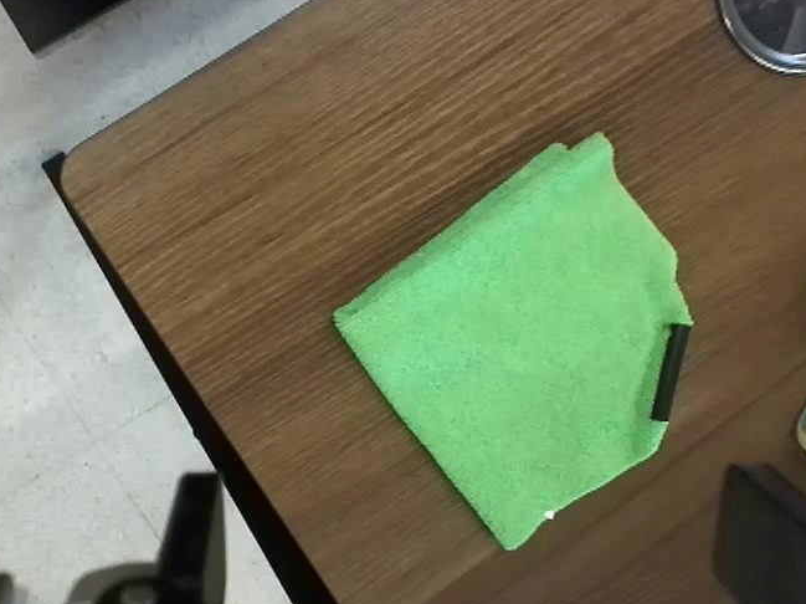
The width across the towel at 506,334 works out to 160 mm.
Along the camera's viewing axis, the towel at 506,334 is 453 mm out.
